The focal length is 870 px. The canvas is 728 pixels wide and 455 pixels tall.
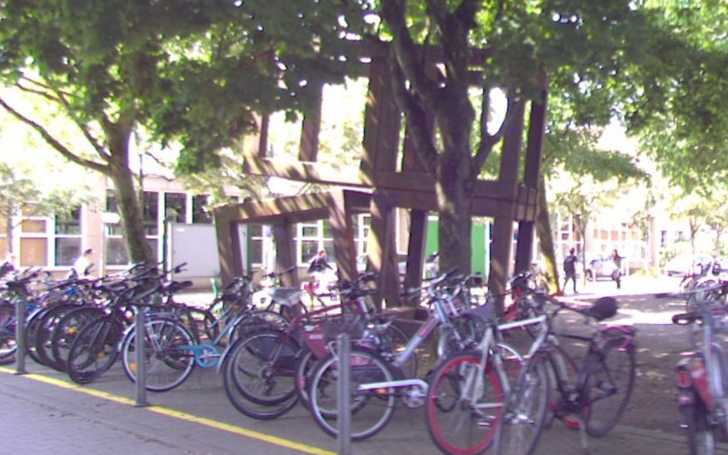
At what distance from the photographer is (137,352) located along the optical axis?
9.87m

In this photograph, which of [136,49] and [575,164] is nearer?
[136,49]

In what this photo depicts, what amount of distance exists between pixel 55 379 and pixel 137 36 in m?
4.22

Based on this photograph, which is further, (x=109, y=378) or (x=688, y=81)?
(x=688, y=81)

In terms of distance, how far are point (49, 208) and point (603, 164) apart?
18164mm

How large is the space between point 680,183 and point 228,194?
760 inches

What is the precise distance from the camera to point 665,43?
11826mm

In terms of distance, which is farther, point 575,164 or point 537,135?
point 575,164

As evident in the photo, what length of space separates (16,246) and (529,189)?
25415mm

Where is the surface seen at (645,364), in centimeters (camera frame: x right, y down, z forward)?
(318, 151, 942)

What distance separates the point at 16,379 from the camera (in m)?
10.1

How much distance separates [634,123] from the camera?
45.7ft

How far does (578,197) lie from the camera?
34.0 meters

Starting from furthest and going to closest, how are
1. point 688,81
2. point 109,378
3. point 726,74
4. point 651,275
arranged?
1. point 651,275
2. point 688,81
3. point 726,74
4. point 109,378

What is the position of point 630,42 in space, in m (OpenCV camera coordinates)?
(2.30, -1.56, 7.23)

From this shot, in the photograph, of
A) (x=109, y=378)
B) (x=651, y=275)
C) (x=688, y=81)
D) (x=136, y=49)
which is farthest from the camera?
(x=651, y=275)

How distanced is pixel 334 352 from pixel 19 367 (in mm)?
4942

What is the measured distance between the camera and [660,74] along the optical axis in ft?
41.5

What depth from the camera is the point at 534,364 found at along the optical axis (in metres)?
9.93

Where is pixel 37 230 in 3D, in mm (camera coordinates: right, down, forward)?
(-11676, 111, 35075)

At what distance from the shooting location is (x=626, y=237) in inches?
2264

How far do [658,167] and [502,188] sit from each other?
24.3 m

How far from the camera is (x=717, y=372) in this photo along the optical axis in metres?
8.78
